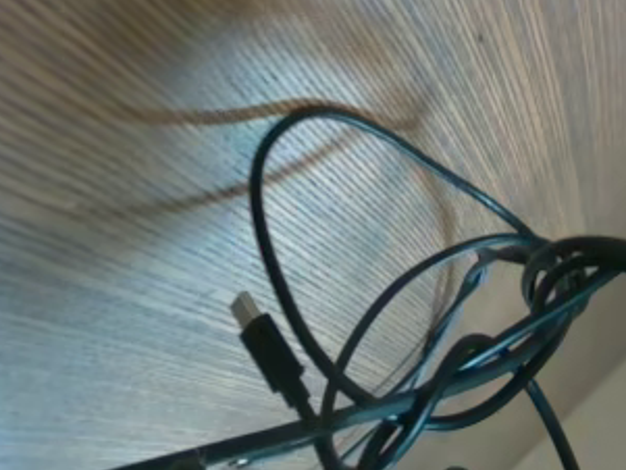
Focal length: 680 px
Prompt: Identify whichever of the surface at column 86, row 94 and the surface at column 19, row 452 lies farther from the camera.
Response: It would be the surface at column 19, row 452.

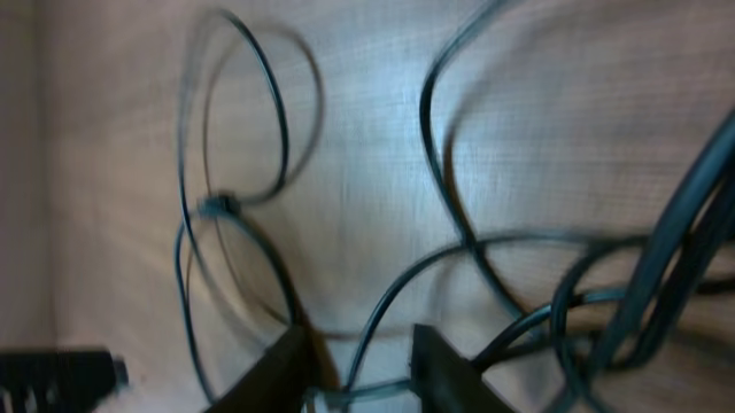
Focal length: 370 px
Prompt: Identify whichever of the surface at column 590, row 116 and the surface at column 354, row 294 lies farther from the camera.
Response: It would be the surface at column 354, row 294.

